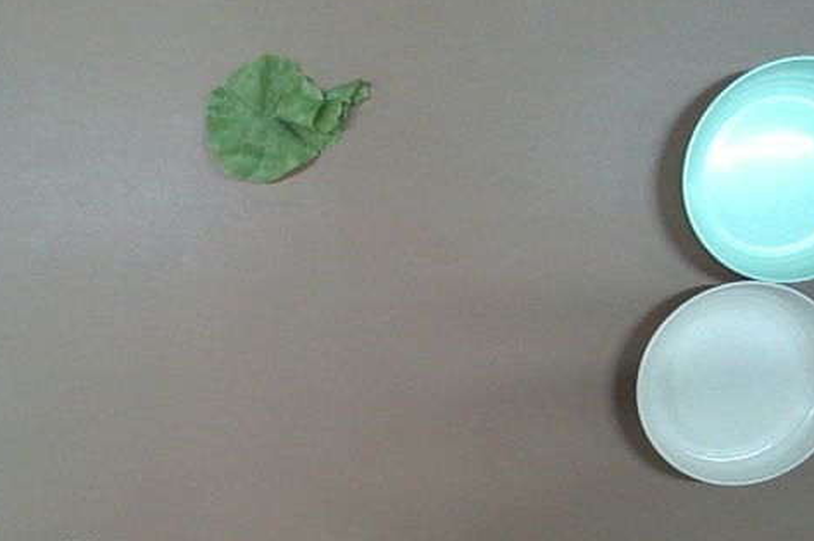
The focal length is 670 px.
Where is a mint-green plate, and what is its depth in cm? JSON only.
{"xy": [785, 167], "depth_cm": 60.9}
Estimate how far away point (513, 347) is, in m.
0.648
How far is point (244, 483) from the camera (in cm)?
67.4
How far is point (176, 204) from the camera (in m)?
0.632
